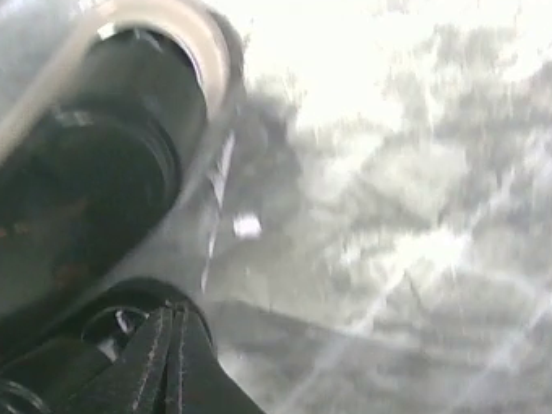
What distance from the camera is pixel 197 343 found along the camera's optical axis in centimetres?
11.8

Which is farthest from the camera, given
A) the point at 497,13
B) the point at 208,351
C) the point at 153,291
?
the point at 153,291

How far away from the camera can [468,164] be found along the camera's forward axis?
14.6 centimetres

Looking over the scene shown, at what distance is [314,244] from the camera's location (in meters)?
0.16

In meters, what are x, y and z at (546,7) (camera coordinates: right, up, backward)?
(0.055, 0.040, -0.140)

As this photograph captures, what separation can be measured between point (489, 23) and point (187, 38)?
0.06m

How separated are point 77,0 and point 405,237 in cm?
10.2

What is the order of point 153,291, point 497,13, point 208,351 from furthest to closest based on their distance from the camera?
point 153,291 → point 497,13 → point 208,351

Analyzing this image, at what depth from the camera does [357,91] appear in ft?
0.49

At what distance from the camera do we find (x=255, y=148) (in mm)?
157

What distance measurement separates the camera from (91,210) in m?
0.12

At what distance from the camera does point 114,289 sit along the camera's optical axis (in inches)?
6.46

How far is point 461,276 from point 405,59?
5.0 centimetres

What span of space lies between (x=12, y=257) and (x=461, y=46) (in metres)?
0.10

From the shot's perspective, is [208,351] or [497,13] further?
[497,13]

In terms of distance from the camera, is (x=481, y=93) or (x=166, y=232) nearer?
(x=481, y=93)

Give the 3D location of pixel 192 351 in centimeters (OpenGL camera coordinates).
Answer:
(-1.5, -2.6, -11.2)

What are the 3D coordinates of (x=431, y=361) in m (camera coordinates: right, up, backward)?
(0.036, -0.036, -0.153)

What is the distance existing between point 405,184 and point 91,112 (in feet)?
0.24

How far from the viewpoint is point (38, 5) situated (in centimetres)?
16.7

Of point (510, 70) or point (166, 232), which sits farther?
point (166, 232)

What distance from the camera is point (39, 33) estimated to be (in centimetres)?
16.7
